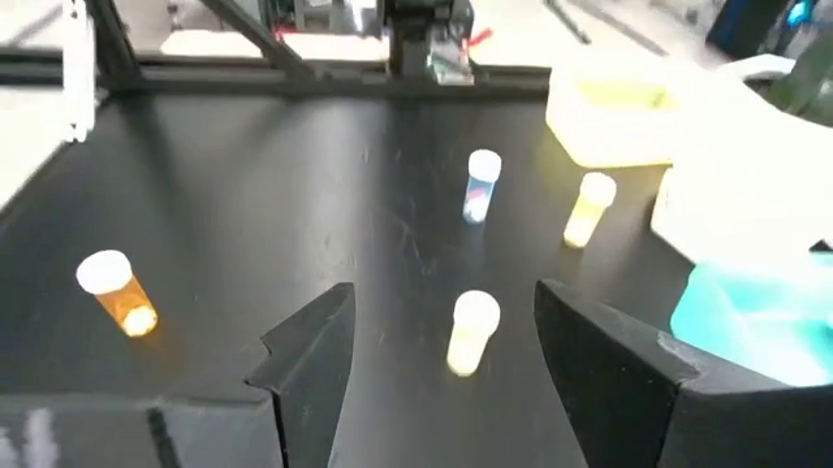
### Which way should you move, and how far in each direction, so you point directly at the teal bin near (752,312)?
right: 25.6 cm, down: 12.0 cm

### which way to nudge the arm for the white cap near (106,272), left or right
left

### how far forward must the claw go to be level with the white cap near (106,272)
12.9 cm

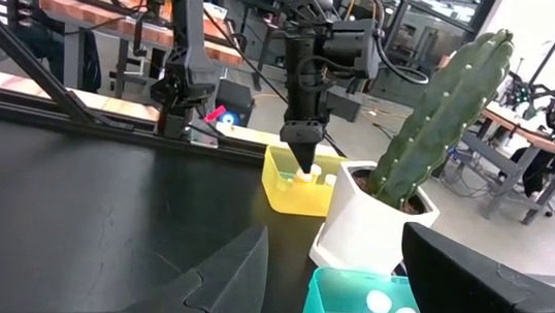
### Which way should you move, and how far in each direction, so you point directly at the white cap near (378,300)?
right: 6.2 cm, down: 18.9 cm

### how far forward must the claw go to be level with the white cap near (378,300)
20.0 cm

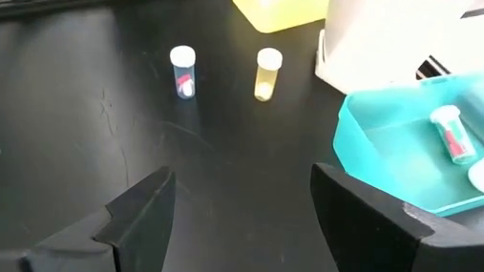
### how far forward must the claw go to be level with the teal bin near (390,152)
20.9 cm

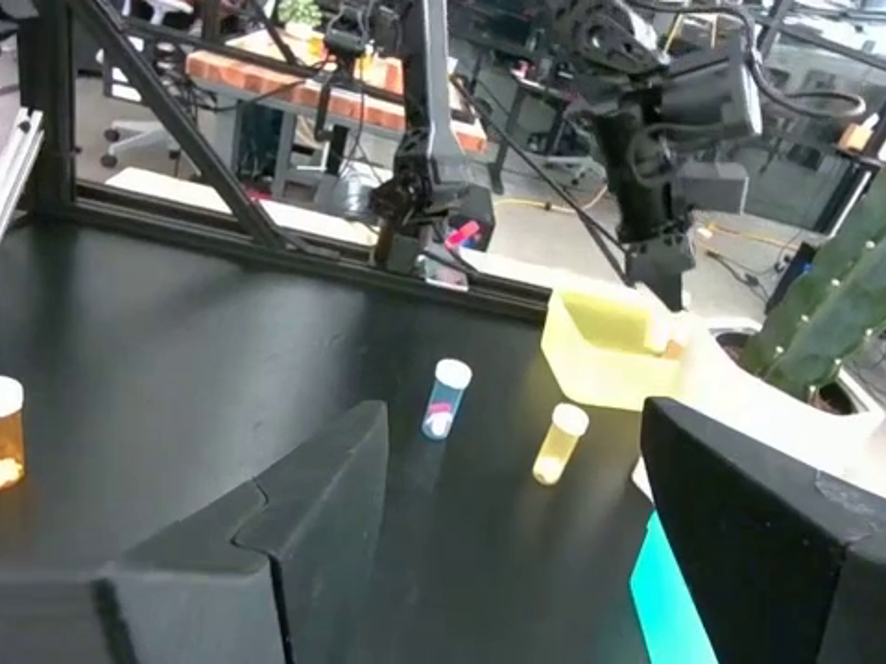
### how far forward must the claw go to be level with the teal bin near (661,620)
17.0 cm

